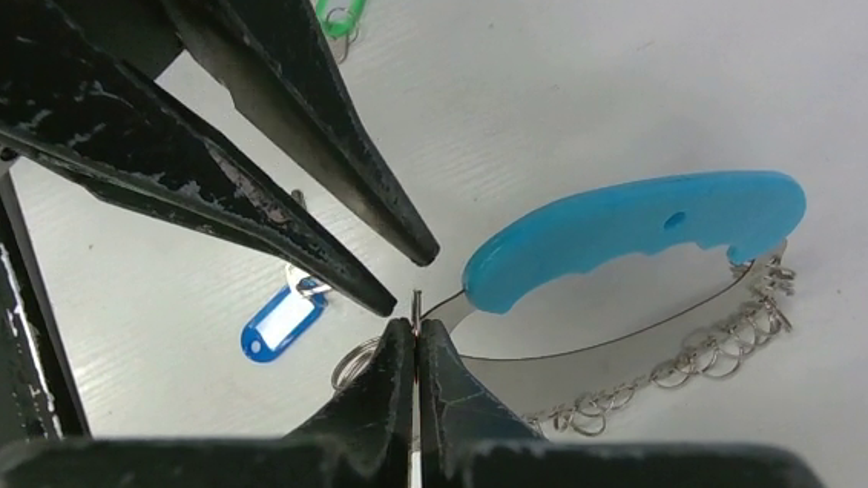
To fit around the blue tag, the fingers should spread 0.022m.
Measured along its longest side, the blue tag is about 0.041m.
